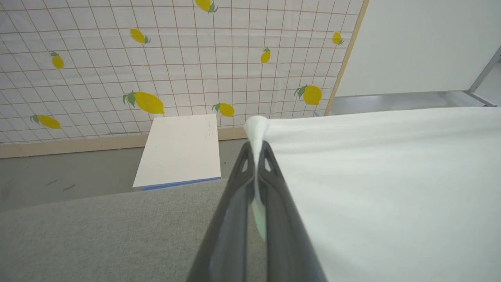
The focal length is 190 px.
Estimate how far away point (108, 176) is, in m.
0.681
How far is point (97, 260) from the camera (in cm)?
17.9
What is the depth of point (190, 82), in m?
0.633
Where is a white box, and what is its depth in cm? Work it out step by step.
Position in the image: (180, 150)
Endpoints: (142, 154), (218, 148)
Apparent span = √((218 - 142)² + (154 - 148)²) = 76 px
Actual span ≈ 22.8 cm
Distance = focal length · actual span / apparent span = 190 · 22.8 / 76 = 57.0 cm
